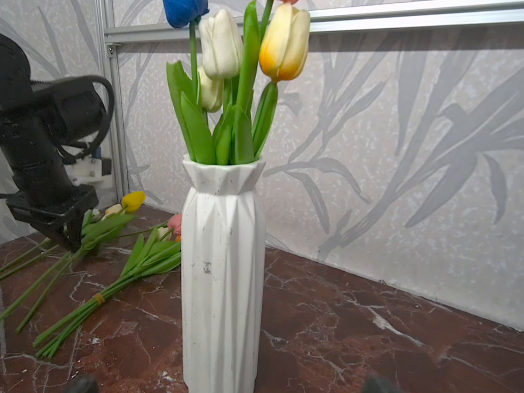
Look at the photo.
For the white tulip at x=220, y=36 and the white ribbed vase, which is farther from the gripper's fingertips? white tulip
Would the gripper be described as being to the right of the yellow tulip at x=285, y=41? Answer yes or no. no
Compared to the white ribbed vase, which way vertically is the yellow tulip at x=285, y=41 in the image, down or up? up
